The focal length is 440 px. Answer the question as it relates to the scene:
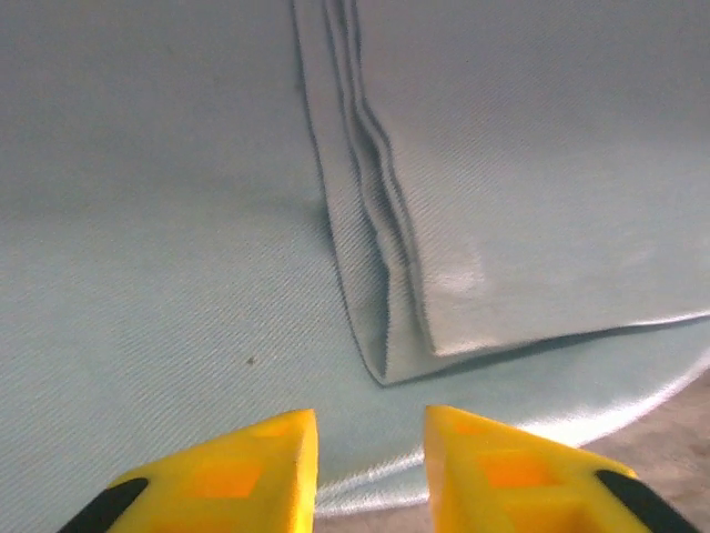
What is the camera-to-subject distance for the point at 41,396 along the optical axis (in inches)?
4.86

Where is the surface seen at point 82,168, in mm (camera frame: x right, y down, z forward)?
(-84, -30, 130)

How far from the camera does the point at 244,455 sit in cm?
7.1

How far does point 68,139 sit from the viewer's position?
0.13 m

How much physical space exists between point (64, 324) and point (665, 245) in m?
0.24

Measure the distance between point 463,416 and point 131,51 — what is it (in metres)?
0.14

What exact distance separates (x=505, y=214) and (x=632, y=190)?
71 millimetres

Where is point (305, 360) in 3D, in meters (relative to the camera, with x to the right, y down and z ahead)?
(-0.019, 0.031, 0.147)

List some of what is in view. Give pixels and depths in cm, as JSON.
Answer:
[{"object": "trousers", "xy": [166, 222], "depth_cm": 13.6}]

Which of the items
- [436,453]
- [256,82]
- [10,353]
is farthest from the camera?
[256,82]

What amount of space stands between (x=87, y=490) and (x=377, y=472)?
0.09 meters

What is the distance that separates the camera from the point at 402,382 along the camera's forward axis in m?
0.16

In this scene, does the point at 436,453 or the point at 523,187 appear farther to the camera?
the point at 523,187

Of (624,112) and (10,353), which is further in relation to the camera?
(624,112)

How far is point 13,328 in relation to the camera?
0.402 ft

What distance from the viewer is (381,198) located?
159 millimetres

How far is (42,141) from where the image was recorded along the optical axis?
127 mm

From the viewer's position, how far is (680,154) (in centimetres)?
20.7
